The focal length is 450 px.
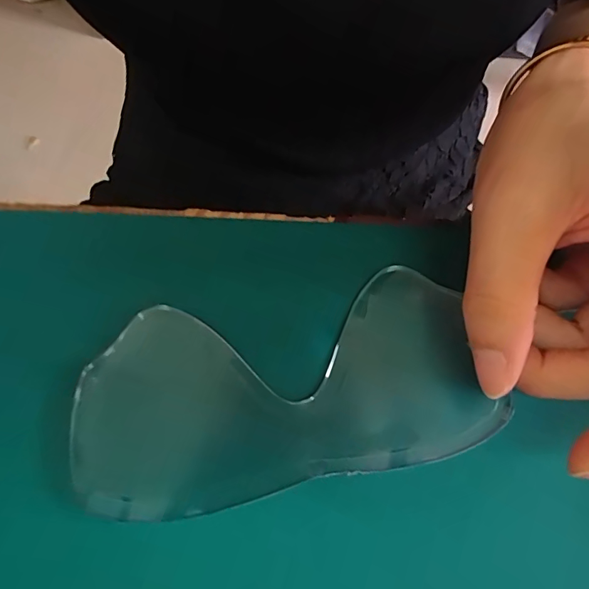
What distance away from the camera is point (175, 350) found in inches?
6.12

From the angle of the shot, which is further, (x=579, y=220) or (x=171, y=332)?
(x=171, y=332)

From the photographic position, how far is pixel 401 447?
139 millimetres

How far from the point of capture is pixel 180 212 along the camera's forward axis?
19.0cm

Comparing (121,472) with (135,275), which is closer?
(121,472)

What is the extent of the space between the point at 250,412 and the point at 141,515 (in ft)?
0.136

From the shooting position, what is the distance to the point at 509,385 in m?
0.131

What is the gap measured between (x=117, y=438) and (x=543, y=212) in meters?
0.144

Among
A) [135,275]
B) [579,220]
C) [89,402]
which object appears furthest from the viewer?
[135,275]

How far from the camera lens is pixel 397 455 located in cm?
13.8

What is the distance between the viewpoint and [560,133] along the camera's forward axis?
0.440 ft

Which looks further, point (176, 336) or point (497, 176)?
point (176, 336)

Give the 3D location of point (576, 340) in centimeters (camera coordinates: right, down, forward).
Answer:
(9.0, 1.5, 14.1)

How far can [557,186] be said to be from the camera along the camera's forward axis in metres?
0.127

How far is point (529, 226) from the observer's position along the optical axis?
0.416 feet

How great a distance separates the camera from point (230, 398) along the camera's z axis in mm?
148

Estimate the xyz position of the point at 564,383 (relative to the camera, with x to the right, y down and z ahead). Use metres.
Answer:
(0.080, 0.026, 0.131)

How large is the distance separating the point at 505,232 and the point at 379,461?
0.256 ft

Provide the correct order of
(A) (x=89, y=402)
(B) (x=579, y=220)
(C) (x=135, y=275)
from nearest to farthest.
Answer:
(B) (x=579, y=220)
(A) (x=89, y=402)
(C) (x=135, y=275)

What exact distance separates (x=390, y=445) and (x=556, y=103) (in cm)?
12.2

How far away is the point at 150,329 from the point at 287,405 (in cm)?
5.4

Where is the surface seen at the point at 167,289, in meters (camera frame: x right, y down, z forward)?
(-0.048, -0.002, 0.173)
